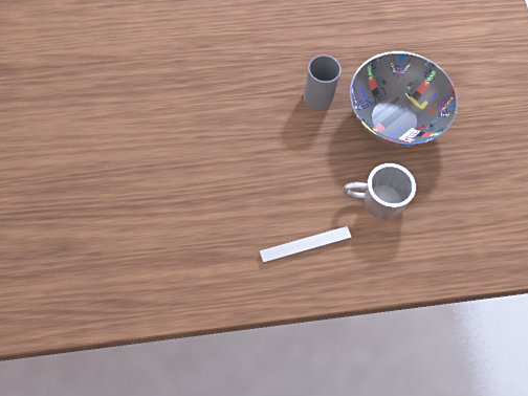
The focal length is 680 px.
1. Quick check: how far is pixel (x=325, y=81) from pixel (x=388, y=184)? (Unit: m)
0.212
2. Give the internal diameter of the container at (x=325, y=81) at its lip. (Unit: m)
0.048
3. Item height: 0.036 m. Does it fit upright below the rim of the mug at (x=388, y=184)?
Yes
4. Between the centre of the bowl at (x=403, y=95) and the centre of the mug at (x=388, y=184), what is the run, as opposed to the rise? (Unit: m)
0.154
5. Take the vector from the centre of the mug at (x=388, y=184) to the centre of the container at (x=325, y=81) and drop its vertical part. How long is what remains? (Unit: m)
0.218
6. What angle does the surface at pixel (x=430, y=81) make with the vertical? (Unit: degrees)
32
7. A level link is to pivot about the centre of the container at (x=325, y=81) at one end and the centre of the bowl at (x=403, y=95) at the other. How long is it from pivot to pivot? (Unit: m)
0.134
